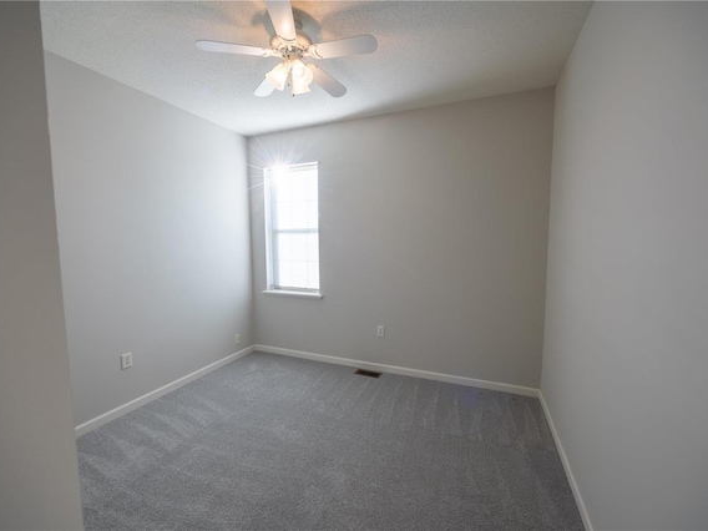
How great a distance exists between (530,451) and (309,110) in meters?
3.19

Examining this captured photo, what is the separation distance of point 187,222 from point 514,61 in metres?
3.00

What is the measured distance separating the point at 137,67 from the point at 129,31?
1.41ft

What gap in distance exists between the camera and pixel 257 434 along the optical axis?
2.13 metres

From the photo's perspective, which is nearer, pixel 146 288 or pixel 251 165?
pixel 146 288

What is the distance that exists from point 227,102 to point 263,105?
1.00 ft

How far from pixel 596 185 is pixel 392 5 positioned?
1.37 metres

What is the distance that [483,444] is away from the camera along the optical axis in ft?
6.42

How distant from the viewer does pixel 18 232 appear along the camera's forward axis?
607mm

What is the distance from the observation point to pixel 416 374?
295 centimetres

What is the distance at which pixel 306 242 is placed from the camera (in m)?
3.48

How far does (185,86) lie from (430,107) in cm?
206

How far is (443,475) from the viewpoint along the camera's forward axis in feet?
5.63

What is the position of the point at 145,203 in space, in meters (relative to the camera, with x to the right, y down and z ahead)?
(-1.73, -0.51, 2.54)

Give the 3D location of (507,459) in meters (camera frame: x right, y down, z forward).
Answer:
(0.96, 1.21, 1.82)

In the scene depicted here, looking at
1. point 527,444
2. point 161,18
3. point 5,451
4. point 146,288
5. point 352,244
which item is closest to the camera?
point 5,451

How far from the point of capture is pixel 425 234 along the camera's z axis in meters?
2.82

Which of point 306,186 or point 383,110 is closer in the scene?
point 383,110

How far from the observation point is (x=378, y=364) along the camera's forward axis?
10.2ft

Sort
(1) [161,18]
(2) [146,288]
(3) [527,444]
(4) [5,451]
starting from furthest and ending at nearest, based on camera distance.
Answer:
(2) [146,288] → (3) [527,444] → (1) [161,18] → (4) [5,451]

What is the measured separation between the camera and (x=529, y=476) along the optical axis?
66.0 inches

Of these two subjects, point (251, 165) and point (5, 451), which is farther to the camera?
point (251, 165)

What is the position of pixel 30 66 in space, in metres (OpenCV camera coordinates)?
(-0.66, -0.41, 0.63)
